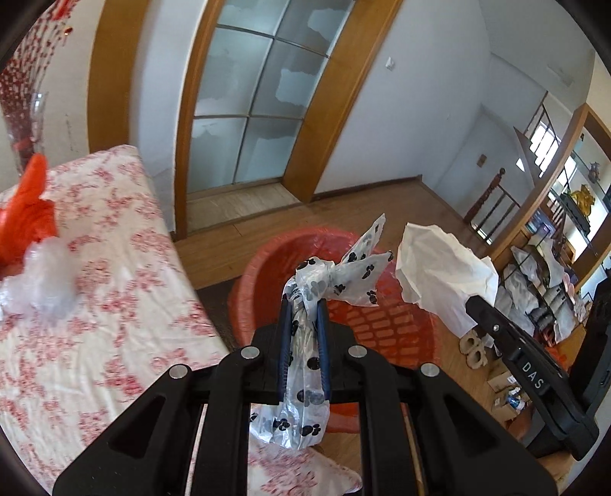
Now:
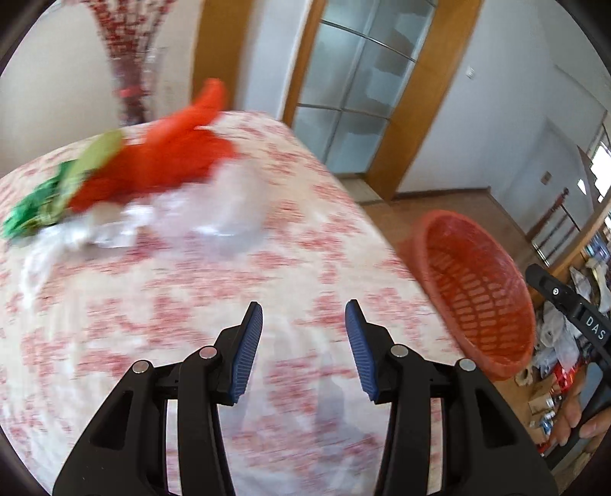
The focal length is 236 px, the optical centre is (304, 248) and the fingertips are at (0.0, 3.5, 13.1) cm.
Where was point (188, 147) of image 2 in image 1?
[23, 227]
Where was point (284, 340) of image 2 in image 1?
[85, 397]
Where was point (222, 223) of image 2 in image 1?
[37, 299]
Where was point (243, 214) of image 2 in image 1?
[51, 289]
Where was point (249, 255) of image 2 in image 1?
[66, 322]
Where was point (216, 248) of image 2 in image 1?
[47, 317]
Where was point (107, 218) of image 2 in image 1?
out of view
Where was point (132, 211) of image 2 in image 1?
out of view
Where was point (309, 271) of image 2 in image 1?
[105, 335]
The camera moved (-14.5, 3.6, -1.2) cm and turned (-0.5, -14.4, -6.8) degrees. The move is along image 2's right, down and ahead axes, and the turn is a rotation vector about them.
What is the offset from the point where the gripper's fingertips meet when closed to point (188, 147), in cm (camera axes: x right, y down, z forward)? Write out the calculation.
In image 1: (23, 227)
Lens distortion: too large to triangulate
Estimated depth ≈ 17.9 cm
Right of the camera ≈ -10.4 cm
Down from the camera ≈ -9.0 cm
From the fingertips = (right, down, depth) − fingertips = (-10.4, -9.0, 17.9) − (0.0, 3.5, 13.1) = (-10.4, -12.5, 4.8) cm
Would the fingertips close on that exact spot? no
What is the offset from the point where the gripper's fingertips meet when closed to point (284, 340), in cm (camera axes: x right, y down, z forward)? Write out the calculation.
In image 1: (85, 397)
Lens distortion: too large to triangulate
Estimated depth ≈ 14.8 cm
Right of the camera ≈ -1.3 cm
Down from the camera ≈ 6.1 cm
From the fingertips = (right, down, depth) − fingertips = (-1.3, 6.1, 14.8) − (0.0, 3.5, 13.1) = (-1.3, 2.6, 1.7) cm
Would the fingertips close on that exact spot? no
